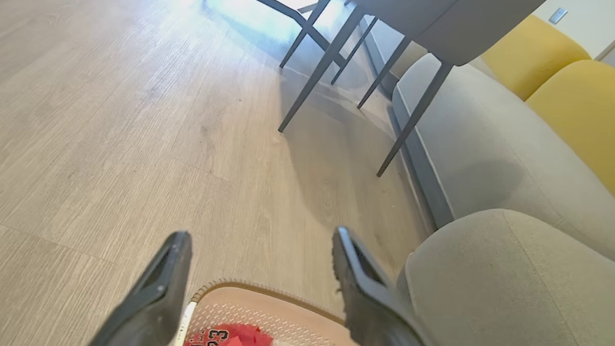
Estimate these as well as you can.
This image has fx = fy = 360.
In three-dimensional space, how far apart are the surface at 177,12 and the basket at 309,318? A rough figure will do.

1300 mm

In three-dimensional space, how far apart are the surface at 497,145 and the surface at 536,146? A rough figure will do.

141 mm

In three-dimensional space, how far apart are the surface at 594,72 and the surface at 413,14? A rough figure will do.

1380 mm

